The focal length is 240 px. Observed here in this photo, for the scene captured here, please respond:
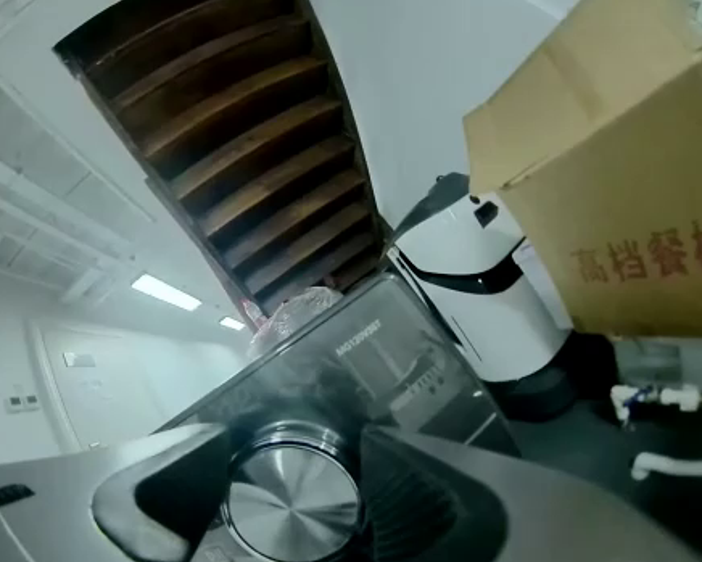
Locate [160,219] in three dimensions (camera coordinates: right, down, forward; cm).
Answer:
(-144.5, -53.1, 151.1)

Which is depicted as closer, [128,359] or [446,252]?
[446,252]

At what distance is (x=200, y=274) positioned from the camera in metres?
2.67

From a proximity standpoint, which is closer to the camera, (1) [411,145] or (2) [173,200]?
(2) [173,200]

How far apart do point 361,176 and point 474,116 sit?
130.3cm

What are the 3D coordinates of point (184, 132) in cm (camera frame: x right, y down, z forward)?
(-78.9, -79.2, 96.3)

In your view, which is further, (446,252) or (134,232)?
(134,232)

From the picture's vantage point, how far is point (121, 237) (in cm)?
128.8

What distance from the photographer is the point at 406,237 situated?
111.6 cm

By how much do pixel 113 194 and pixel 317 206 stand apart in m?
1.52

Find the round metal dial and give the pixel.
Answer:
(293,503)

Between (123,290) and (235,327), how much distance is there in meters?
2.53

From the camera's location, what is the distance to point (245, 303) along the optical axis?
47.55 inches

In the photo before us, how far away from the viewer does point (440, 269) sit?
1044 millimetres

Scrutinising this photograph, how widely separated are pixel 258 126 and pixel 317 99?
428 millimetres

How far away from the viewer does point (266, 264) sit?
1.73m

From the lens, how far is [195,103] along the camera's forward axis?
39.45 inches

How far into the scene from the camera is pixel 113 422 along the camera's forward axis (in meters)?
0.98
